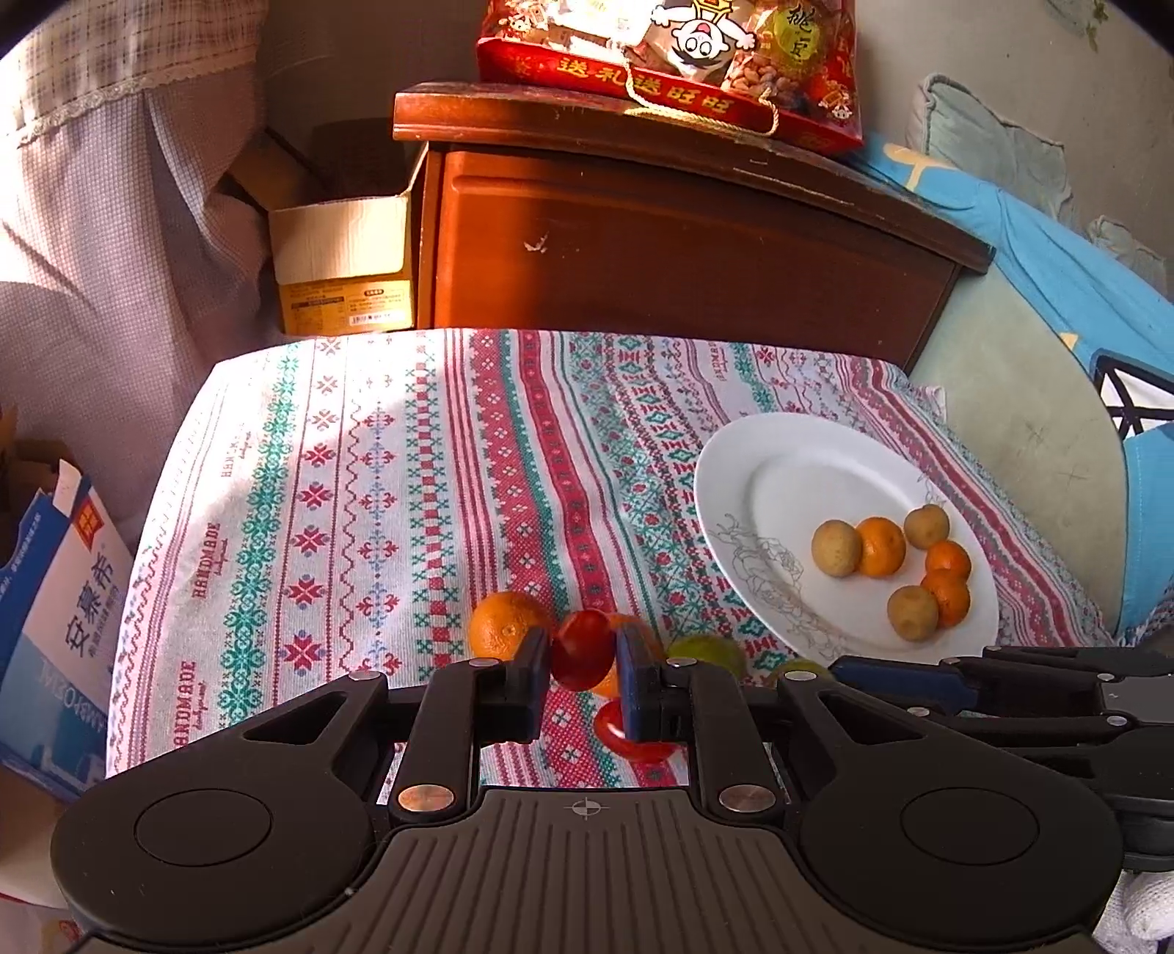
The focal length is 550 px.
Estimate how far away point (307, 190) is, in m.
0.492
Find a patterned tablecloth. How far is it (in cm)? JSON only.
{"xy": [353, 514], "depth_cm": 24.1}
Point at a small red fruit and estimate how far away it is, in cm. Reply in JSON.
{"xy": [582, 650], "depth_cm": 14.8}
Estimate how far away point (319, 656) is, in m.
0.189
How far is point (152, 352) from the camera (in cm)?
33.0
